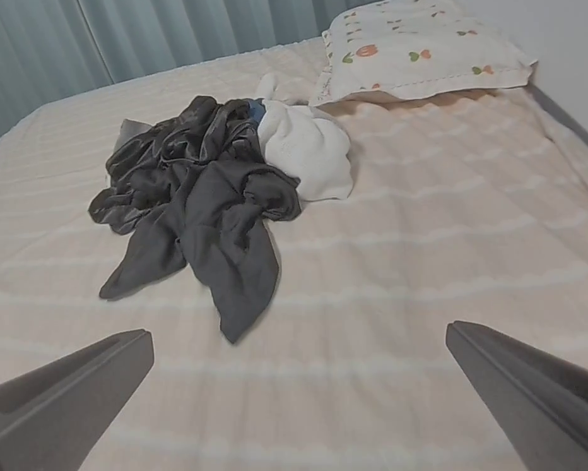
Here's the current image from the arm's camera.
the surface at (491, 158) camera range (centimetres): 43.4
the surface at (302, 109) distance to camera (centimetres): 47.5
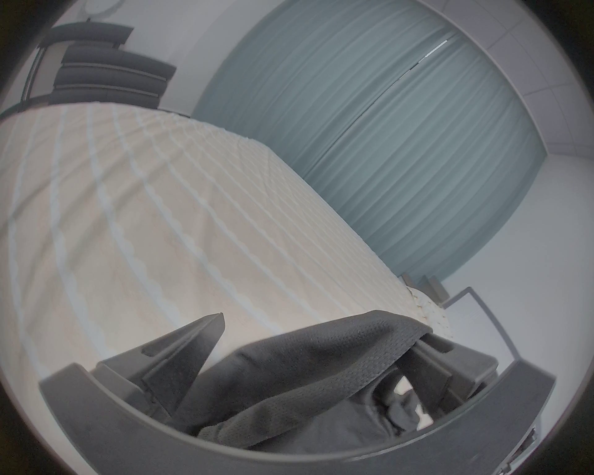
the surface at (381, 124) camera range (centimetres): 103.0
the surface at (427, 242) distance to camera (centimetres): 121.7
